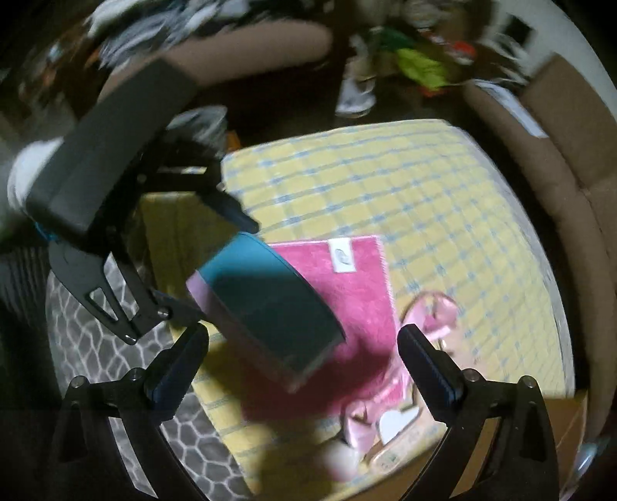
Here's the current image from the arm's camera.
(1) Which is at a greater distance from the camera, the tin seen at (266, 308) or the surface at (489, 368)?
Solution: the surface at (489, 368)
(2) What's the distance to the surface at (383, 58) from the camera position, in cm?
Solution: 94.0 cm
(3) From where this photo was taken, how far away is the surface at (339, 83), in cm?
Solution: 65.9 cm
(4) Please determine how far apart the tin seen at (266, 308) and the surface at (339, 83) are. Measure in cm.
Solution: 84.6 cm
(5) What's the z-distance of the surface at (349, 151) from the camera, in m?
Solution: 0.274 m
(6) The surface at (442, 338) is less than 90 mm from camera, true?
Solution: no
